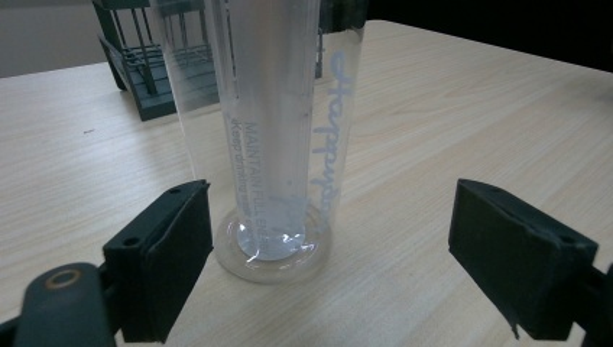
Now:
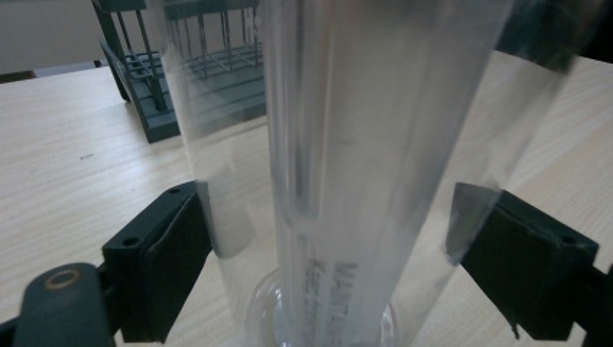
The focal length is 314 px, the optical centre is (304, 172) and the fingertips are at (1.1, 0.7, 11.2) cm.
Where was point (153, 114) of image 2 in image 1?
[146, 97]
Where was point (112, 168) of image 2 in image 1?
[111, 139]
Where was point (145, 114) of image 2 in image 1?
[139, 97]
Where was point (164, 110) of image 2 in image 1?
[154, 94]
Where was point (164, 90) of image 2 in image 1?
[155, 78]
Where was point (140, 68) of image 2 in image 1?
[134, 59]
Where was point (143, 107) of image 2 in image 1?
[137, 91]
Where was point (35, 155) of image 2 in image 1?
[44, 130]
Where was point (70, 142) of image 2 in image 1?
[73, 121]
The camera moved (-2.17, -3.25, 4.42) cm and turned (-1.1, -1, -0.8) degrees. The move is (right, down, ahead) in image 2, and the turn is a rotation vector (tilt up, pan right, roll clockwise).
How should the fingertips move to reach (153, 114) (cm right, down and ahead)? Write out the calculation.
Same point in image 1: (146, 97)
Lens distortion: small
With the camera's turn undone = (146, 97) rotated by (1.1, 1, 0.8) degrees = (153, 89)
Parallax in y = 89 - 114 = -25 px
Pixels from centre = 89 - 172 = -83 px
Depth = (focal length * move down - pixels from centre * move ahead) / parallax = (314 * (-3.25) - (-83) * 4.42) / (-25) = (-1020.5 - (-366.86)) / (-25) = -653.64 / (-25) = 26.1 cm
Right of the camera = (x - centre x) * depth / focal length = (153 - 304) * 26.1 / 314 = -12.6 cm
Down from the camera = (y - centre y) * depth / focal length = (114 - 172) * 26.1 / 314 = -4.8 cm
From the fingertips = (right, down, depth) - fingertips = (-12.6, -4.8, 26.1) - (1.1, 0.7, 11.2) = (-13.7, -5.5, 14.9) cm
If I closed now, would that point be between the fingertips? no
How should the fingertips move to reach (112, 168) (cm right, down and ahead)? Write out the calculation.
Same point in image 1: (111, 139)
Lens distortion: small
With the camera's turn undone = (111, 139) rotated by (1.1, 1, 0.8) degrees = (119, 131)
Parallax in y = 131 - 168 = -37 px
Pixels from centre = 131 - 172 = -41 px
Depth = (focal length * move down - pixels from centre * move ahead) / parallax = (314 * (-3.25) - (-41) * 4.42) / (-37) = (-1020.5 - (-181.22)) / (-37) = -839.28 / (-37) = 22.7 cm
Right of the camera: about -14.1 cm
Down from the camera: about -0.3 cm
From the fingertips = (right, down, depth) - fingertips = (-14.1, -0.3, 22.7) - (1.1, 0.7, 11.2) = (-15.2, -1.0, 11.5) cm
If I closed now, would that point be between the fingertips? no
